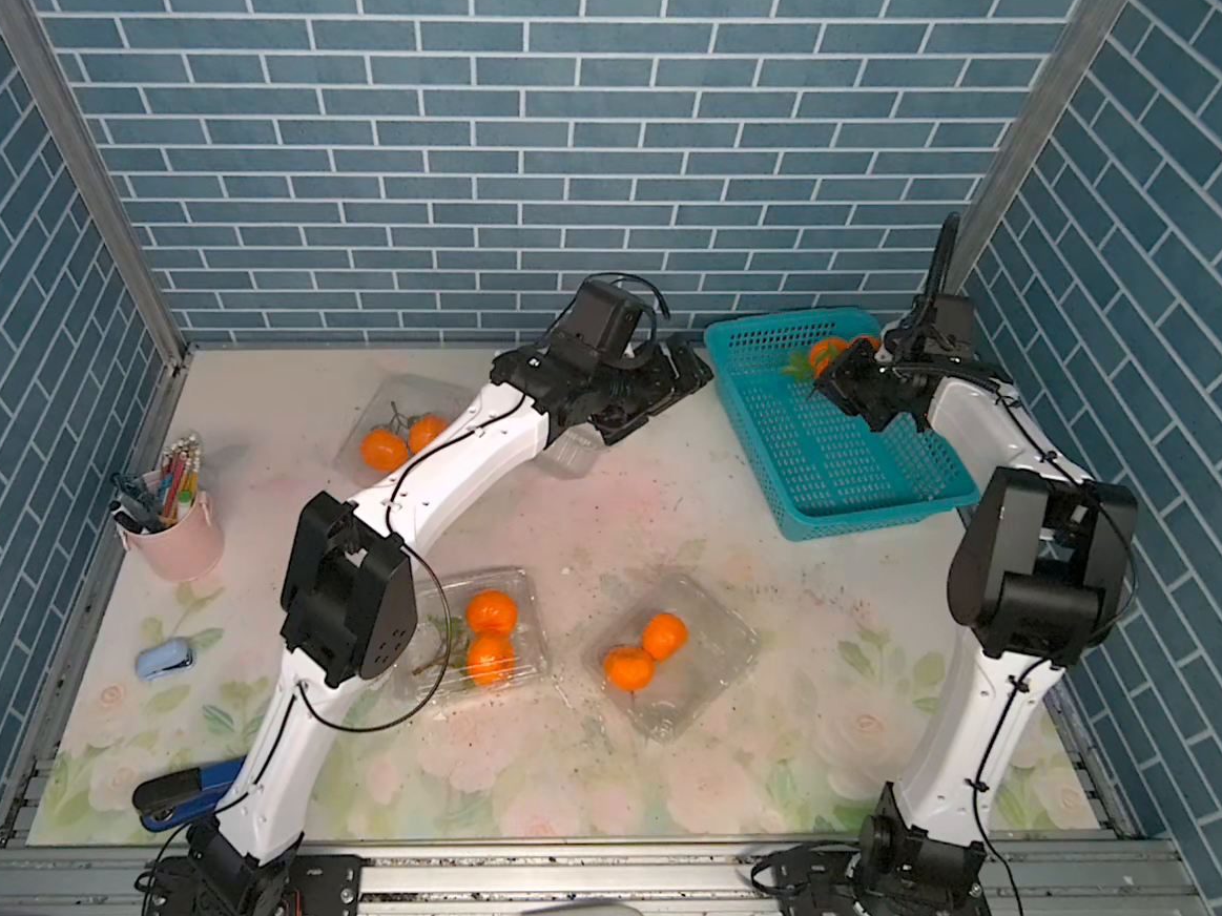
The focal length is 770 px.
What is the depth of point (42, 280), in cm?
92.5
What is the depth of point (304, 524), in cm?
56.7
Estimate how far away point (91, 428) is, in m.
1.04
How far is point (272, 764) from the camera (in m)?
0.62
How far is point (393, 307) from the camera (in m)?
1.22
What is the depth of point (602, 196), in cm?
105.6
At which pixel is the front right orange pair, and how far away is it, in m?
(664, 637), 0.877 m
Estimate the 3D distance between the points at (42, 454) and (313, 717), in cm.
55.7
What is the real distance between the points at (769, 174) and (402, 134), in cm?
49.0
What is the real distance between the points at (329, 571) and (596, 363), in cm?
29.5
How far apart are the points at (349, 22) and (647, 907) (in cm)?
99.5
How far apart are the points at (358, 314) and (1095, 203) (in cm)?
97.6
